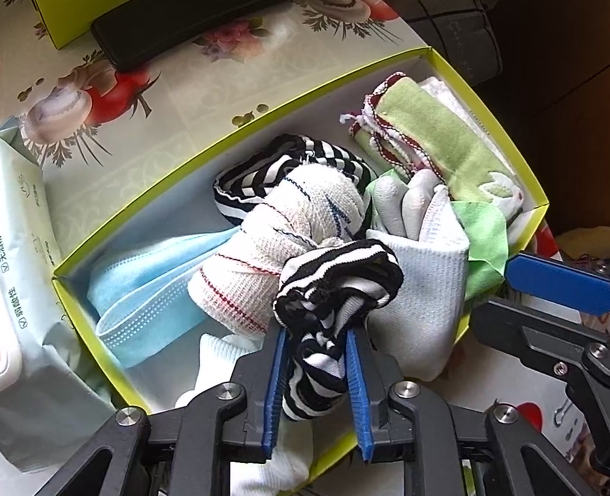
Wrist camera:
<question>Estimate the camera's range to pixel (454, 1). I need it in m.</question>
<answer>Looks like 0.454 m.</answer>
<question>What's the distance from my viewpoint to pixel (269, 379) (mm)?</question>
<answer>85 mm, roughly.</answer>
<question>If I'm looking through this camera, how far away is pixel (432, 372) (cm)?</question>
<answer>Around 13.7 cm.</answer>
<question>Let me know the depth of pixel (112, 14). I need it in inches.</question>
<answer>Around 7.0 in.</answer>
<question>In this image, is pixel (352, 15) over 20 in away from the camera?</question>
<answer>No</answer>
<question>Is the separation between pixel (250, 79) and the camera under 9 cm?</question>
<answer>No</answer>
